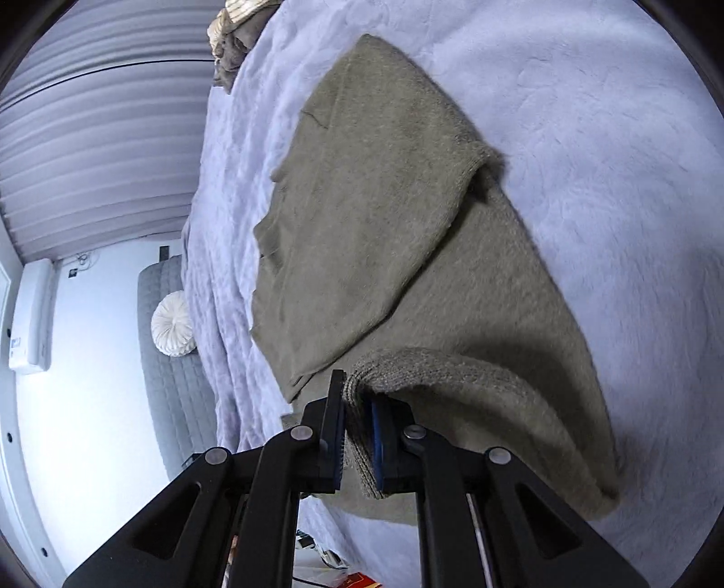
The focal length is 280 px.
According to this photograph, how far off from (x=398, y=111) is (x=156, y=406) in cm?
167.3

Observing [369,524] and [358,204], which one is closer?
[358,204]

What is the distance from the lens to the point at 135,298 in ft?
5.224

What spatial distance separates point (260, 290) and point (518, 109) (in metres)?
0.424

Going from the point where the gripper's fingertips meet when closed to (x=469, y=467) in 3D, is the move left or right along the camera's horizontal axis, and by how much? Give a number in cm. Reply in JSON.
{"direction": "right", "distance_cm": 3.1}

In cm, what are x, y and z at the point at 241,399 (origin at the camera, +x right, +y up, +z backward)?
(-35.6, -28.5, -78.9)

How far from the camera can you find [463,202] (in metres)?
0.125

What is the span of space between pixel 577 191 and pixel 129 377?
1.976 meters

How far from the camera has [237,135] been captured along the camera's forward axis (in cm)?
46.9

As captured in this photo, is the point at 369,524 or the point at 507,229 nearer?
the point at 507,229

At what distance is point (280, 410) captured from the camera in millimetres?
541

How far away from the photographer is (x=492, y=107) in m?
0.097

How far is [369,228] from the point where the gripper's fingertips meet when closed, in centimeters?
10.9

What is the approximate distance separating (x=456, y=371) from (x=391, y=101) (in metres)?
0.158

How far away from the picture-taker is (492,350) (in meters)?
0.125

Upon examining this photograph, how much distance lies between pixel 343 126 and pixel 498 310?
16.9cm

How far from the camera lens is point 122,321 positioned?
144.2 centimetres

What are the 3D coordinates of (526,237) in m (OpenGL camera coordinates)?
(0.076, 0.032, -0.105)

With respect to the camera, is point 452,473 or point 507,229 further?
point 507,229

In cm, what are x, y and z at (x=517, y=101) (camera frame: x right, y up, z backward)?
(7.5, 9.5, -8.5)

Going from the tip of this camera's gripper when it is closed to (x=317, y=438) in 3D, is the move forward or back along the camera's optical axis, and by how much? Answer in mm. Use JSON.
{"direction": "back", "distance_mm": 52}

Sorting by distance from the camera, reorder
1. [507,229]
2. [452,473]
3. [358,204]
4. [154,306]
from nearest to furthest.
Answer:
[452,473]
[507,229]
[358,204]
[154,306]

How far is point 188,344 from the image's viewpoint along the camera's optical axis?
1.270 m

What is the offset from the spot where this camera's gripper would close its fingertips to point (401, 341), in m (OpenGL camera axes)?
(0.029, 0.014, -0.056)

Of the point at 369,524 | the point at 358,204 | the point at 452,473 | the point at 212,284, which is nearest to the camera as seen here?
the point at 452,473

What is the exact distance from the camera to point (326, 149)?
0.670 ft

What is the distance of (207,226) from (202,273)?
0.769 feet
